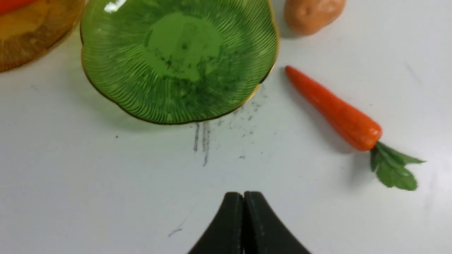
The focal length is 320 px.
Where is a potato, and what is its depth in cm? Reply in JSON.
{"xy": [309, 14], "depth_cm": 39.5}
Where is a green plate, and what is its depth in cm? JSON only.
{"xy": [179, 55], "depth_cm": 43.2}
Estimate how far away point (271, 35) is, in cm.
40.6
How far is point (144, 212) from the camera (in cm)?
38.4
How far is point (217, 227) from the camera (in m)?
0.089
